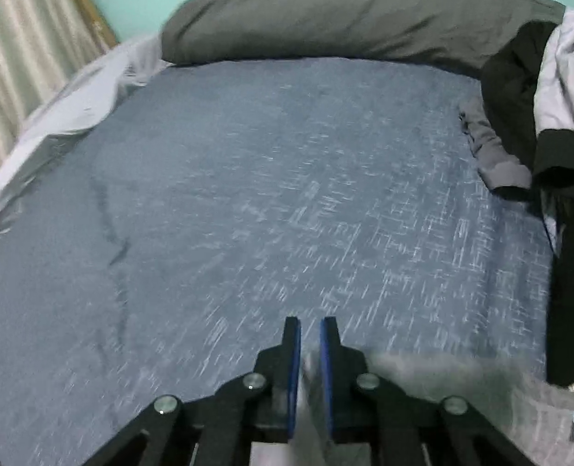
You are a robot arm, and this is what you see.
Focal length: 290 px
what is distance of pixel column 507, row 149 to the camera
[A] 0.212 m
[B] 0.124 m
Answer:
A
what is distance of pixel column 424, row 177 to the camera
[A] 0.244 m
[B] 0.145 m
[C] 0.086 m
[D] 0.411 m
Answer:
A
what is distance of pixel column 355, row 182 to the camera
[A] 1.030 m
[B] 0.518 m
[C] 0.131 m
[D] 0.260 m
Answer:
D
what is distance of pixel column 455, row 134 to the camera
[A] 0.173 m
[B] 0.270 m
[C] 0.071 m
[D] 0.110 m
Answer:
B
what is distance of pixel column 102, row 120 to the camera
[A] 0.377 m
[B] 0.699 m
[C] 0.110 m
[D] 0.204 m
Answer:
B
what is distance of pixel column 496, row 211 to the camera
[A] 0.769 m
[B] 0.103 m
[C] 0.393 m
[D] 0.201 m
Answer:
D
